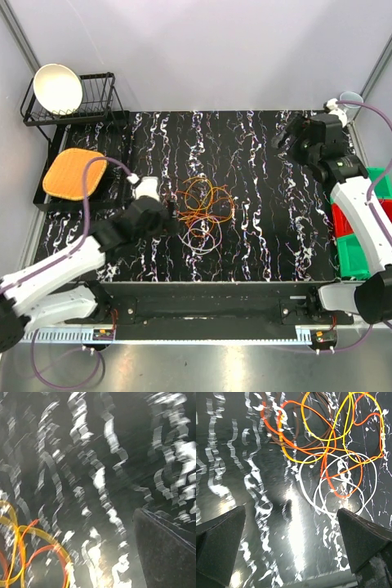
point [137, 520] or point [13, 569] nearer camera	Point [137, 520].
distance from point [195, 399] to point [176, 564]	12.5 inches.
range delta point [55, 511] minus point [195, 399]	2.4 inches.
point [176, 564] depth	4.1 inches.
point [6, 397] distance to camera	18.6 inches.
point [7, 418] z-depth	18.5 inches.
